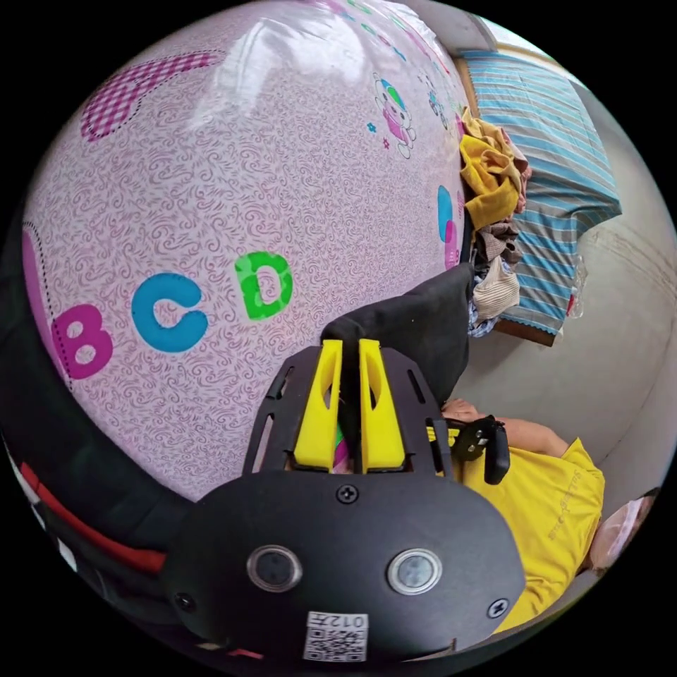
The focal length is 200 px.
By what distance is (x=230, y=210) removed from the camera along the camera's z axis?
78mm

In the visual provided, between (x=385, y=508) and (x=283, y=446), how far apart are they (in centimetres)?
4.0

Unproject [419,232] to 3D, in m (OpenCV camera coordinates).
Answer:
(0.119, -0.168, 0.256)

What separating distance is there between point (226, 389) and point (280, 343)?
44mm

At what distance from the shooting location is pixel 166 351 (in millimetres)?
77

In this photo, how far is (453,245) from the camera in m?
0.413

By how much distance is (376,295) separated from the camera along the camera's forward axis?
21.0cm

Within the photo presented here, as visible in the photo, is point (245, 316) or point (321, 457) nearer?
point (321, 457)

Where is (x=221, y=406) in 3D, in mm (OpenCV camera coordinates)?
(-72, 37, 103)

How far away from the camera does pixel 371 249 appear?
0.181 m

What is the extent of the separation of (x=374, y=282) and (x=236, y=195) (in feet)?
0.501

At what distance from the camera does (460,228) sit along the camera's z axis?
44.3 centimetres

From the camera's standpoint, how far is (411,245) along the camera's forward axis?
9.61 inches

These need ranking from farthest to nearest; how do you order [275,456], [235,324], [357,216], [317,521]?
[357,216], [235,324], [275,456], [317,521]

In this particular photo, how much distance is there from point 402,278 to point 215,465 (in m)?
0.281

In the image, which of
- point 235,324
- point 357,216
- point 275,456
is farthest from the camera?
point 357,216

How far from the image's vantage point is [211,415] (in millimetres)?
100

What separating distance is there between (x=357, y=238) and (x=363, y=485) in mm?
179

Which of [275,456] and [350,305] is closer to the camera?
[275,456]

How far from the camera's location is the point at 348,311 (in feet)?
0.602

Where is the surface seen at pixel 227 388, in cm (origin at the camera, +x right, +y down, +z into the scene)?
(-6.6, 2.6, 10.3)

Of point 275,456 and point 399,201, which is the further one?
point 399,201

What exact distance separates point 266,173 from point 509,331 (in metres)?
1.481
